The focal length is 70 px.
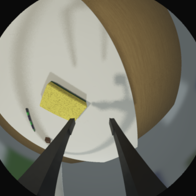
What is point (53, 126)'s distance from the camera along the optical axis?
216 millimetres

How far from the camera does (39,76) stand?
13.0cm

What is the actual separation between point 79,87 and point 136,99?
160.2 cm

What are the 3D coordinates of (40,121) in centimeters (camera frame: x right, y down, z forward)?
(-21.1, 8.6, 19.2)

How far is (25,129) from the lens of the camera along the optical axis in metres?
0.192

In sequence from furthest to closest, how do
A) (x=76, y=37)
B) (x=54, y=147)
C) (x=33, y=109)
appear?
(x=33, y=109) → (x=76, y=37) → (x=54, y=147)

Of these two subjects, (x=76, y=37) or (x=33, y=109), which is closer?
(x=76, y=37)

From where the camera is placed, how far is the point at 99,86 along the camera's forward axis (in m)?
0.185

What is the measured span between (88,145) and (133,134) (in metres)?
0.317

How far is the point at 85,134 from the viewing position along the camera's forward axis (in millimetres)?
275

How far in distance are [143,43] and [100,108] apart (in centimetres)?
151.8

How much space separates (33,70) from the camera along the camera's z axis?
0.117 m

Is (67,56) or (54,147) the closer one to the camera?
(54,147)

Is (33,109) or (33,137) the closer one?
(33,109)

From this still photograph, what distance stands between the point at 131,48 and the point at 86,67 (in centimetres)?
123.2

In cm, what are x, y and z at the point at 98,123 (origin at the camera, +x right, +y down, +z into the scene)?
(0.2, 9.5, 25.6)

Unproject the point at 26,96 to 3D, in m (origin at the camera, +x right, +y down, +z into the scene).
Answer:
(-0.218, -0.005, 0.138)

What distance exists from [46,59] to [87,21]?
13.2 centimetres

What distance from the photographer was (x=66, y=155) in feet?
1.277

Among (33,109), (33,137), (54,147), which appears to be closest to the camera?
(54,147)

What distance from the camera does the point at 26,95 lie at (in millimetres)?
137

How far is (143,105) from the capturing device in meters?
1.690

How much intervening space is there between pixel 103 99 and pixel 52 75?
153 millimetres
